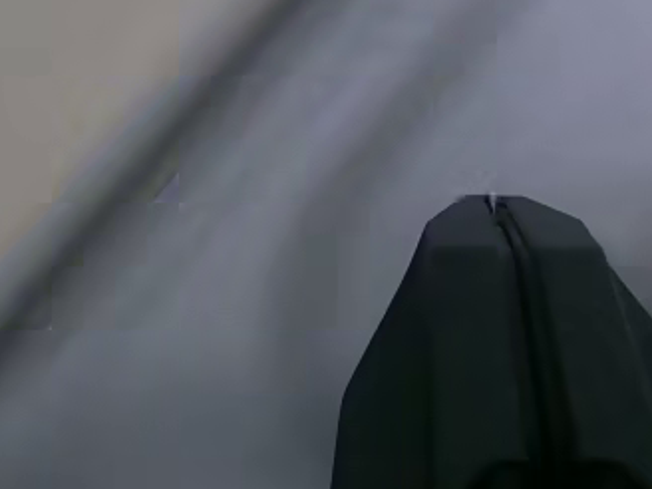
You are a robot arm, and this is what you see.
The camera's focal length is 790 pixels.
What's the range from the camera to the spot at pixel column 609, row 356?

Roughly 6.2 cm

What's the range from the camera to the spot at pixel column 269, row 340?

Roughly 9.9 cm

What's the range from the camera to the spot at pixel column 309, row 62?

Roughly 10.5 cm

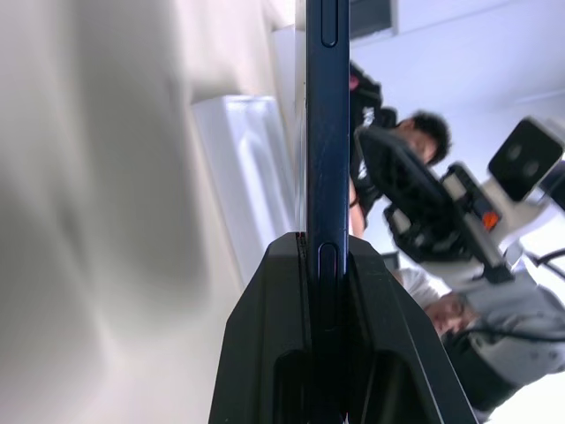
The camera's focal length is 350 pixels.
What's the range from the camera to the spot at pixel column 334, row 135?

Roughly 7.2 cm

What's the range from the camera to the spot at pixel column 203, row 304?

Roughly 16.6 cm

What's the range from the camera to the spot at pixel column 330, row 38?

Roughly 7.3 cm

